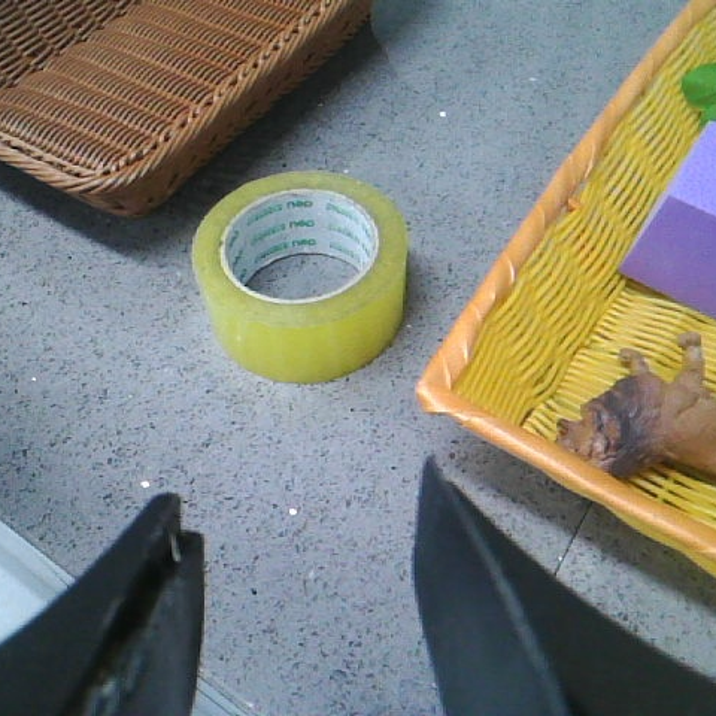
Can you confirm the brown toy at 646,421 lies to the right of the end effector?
Yes
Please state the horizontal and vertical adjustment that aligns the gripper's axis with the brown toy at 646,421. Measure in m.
Right by 0.14 m / down by 0.07 m
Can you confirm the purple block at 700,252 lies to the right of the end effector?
Yes
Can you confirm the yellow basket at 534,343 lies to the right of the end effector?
Yes
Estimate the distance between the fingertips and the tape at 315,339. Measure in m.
0.24 m
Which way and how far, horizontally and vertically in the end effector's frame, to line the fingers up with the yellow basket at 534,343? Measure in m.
Right by 0.11 m / down by 0.05 m
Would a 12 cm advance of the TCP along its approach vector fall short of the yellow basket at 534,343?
Yes
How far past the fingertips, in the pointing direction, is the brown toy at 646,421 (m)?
0.18 m
